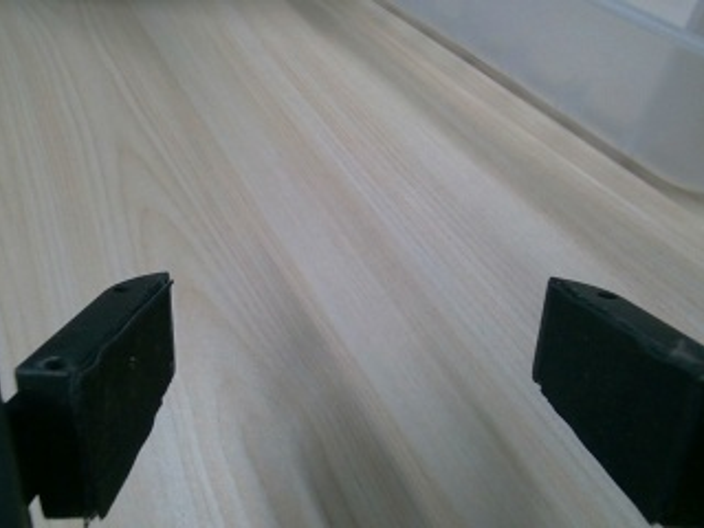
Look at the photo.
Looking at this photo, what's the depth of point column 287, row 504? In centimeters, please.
12.1 centimeters
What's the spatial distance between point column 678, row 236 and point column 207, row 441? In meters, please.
0.147 meters
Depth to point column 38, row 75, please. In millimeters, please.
235 millimeters
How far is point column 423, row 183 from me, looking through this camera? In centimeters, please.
16.8 centimeters
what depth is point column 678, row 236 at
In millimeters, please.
147 millimeters
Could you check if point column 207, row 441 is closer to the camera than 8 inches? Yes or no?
Yes
